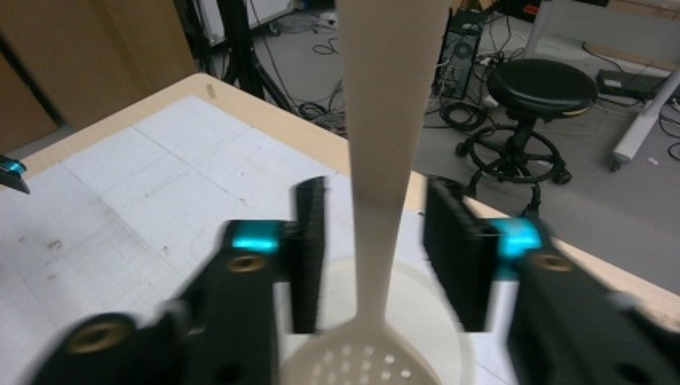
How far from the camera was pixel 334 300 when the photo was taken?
382 millimetres

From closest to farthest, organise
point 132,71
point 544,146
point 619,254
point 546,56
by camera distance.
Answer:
point 619,254
point 544,146
point 132,71
point 546,56

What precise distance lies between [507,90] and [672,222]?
82.6 centimetres

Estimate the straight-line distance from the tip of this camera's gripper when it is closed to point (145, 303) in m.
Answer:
0.393

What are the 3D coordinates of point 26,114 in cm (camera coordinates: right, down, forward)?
(-140.9, -34.8, 155.8)

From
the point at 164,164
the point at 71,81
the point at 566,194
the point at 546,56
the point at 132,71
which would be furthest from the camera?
the point at 546,56

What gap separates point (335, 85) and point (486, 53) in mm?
907

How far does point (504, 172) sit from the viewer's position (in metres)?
1.317

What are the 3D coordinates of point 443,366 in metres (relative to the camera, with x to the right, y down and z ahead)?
(0.099, 0.167, 0.332)

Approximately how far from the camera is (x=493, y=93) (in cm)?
109.9

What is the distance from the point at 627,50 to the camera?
1526mm

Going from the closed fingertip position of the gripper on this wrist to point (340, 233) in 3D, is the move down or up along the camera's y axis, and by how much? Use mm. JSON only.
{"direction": "down", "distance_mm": 48}

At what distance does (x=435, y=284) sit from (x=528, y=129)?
37.64 inches

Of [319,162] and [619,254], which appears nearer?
[319,162]

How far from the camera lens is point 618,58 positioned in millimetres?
1954

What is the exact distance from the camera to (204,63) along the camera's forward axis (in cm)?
199.4

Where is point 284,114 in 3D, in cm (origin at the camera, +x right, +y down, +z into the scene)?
(-10.6, -14.9, 67.1)

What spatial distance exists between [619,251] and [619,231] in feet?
0.291

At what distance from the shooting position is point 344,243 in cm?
44.8

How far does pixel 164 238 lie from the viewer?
465 millimetres

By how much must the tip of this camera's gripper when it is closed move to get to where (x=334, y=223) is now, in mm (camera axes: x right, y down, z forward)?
(-16, 36, 357)

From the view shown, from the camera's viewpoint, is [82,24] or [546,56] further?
[546,56]

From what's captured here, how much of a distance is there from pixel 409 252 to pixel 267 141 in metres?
0.309

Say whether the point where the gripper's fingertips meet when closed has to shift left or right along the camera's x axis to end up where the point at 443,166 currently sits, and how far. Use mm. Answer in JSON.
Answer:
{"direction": "right", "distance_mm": 437}

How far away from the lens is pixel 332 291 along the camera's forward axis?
390mm

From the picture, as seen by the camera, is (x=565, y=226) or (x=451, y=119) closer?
(x=565, y=226)

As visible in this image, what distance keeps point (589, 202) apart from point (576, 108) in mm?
512
